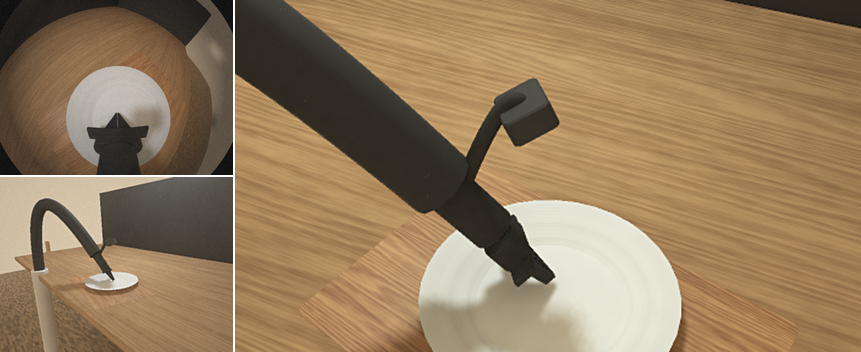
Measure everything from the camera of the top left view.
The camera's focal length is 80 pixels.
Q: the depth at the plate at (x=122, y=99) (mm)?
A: about 170mm
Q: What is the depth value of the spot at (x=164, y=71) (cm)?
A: about 24.5cm
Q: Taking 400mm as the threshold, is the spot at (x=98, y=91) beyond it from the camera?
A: no
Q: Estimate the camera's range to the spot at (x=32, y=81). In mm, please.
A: about 138mm
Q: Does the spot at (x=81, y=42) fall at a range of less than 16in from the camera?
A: yes
